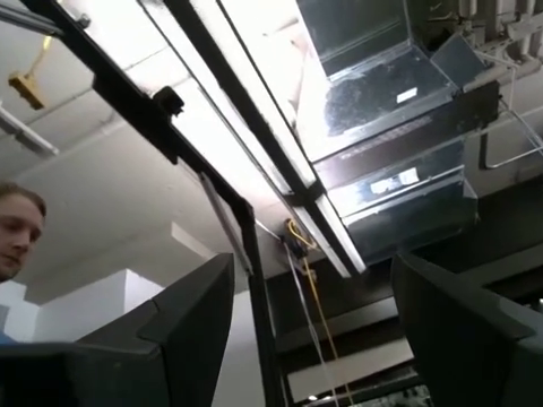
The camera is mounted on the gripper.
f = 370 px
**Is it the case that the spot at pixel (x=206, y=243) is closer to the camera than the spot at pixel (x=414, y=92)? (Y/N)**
N.

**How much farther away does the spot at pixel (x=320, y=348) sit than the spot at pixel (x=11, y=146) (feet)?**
4.4 ft.

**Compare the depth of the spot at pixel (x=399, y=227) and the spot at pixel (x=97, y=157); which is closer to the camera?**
The spot at pixel (x=97, y=157).

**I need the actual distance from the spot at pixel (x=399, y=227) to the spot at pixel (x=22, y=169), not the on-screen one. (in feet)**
10.1 ft.

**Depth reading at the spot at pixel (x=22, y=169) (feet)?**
8.4 ft.

